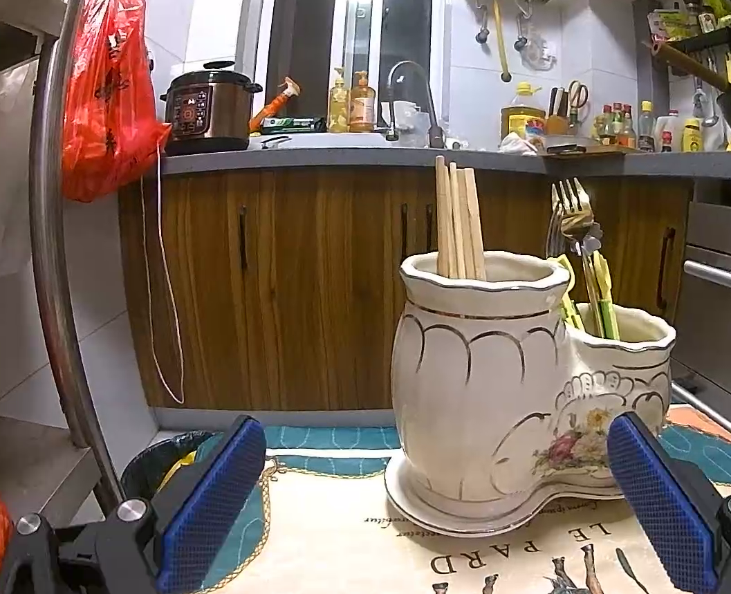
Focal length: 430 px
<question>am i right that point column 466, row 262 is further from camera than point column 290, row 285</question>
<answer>No</answer>
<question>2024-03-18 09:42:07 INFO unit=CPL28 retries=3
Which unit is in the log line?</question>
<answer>CPL28</answer>
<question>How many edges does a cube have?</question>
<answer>Twelve edges</answer>
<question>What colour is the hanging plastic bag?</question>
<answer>The hanging plastic bag is red.</answer>
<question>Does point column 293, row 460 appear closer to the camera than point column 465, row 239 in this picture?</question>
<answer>No</answer>
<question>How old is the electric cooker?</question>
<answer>The photo can't show how old the cooker is.</answer>
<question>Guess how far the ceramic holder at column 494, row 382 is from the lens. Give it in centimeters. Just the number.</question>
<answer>17.5</answer>
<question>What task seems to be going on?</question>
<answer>The gripper seems to be reaching for the utensil holder on the table, perhaps to grasp it or something in it.</answer>
